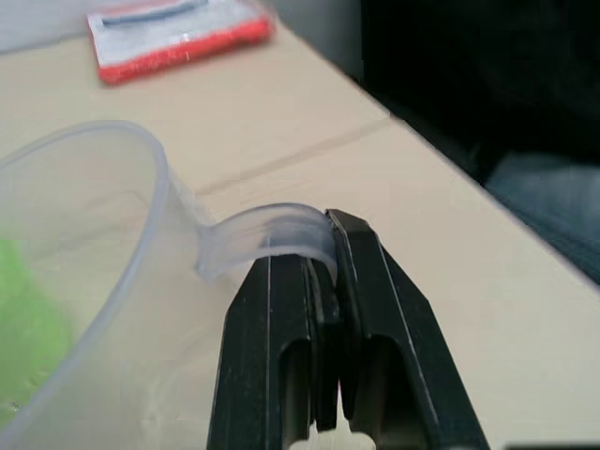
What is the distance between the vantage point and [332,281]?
2.74 inches

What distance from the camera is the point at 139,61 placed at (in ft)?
1.253

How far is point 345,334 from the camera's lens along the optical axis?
2.48 inches

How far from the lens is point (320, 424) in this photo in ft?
0.211

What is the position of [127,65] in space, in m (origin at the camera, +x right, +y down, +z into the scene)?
(-0.180, -0.164, 0.380)

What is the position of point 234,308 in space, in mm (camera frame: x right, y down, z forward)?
(-11, 15, 63)

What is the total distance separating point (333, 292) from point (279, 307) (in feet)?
0.035

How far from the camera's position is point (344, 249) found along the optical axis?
0.234 ft

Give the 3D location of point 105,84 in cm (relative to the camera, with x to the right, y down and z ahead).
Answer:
(-20.6, -14.6, 38.8)

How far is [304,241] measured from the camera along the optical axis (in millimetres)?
75

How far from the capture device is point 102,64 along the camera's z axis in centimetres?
37.6

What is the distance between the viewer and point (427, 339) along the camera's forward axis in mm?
59

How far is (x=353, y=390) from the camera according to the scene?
0.205 feet

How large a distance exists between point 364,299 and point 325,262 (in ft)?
0.041

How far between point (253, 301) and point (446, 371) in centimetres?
3.3
